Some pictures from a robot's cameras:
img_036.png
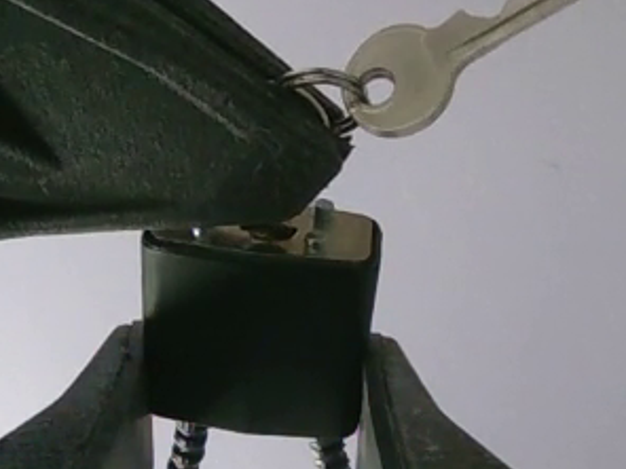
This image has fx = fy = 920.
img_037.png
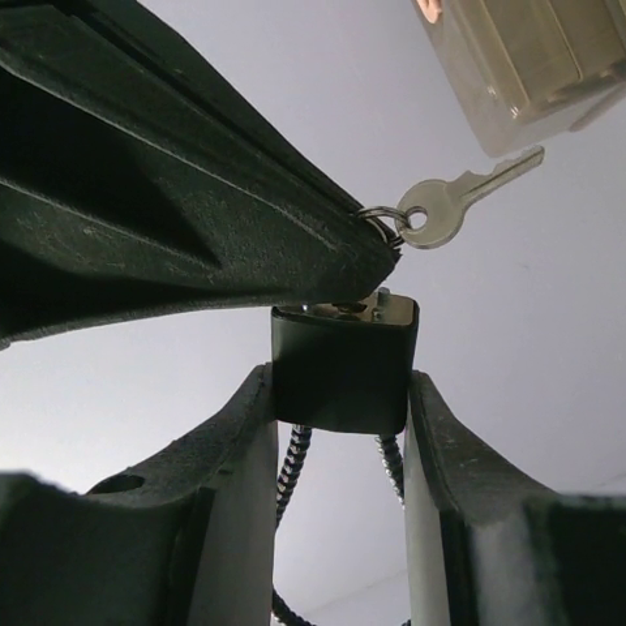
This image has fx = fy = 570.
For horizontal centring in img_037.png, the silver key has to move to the left.
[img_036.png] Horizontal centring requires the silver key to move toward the left.
